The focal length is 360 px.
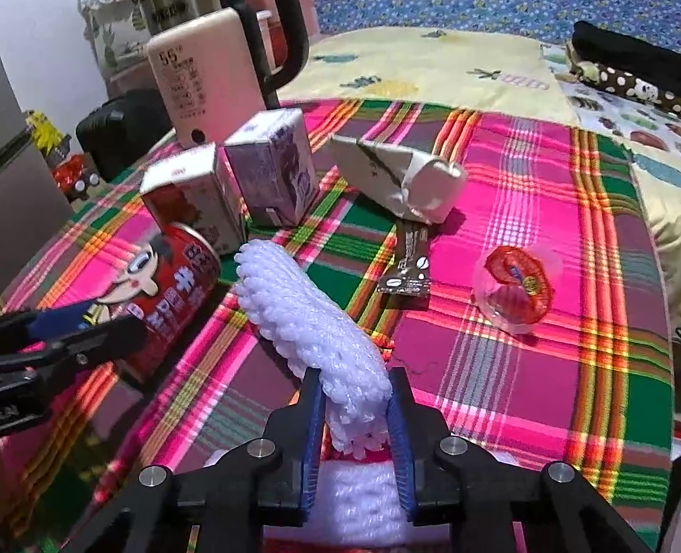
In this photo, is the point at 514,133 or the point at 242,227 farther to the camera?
the point at 514,133

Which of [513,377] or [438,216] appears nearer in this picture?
[513,377]

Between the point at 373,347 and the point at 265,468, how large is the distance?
0.223 feet

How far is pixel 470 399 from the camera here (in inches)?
5.84

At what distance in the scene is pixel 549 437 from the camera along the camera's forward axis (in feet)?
0.415

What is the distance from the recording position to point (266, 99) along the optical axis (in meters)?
0.392

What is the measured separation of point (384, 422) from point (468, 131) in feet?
0.955

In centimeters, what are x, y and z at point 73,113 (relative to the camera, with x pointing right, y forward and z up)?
(-94.1, 90.0, 58.8)

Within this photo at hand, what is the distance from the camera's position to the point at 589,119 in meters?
0.500

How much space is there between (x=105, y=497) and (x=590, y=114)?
842 mm

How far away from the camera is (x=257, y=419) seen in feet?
0.521

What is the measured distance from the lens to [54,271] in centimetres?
28.3

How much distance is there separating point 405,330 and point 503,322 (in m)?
0.053

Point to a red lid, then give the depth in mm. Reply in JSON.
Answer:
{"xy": [518, 281], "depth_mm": 156}

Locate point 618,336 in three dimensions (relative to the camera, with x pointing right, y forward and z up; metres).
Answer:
(0.152, 0.150, -0.031)

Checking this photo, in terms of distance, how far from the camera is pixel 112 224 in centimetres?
31.6

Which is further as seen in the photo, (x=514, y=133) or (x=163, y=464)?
(x=514, y=133)

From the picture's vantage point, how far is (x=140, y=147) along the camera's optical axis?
836 millimetres
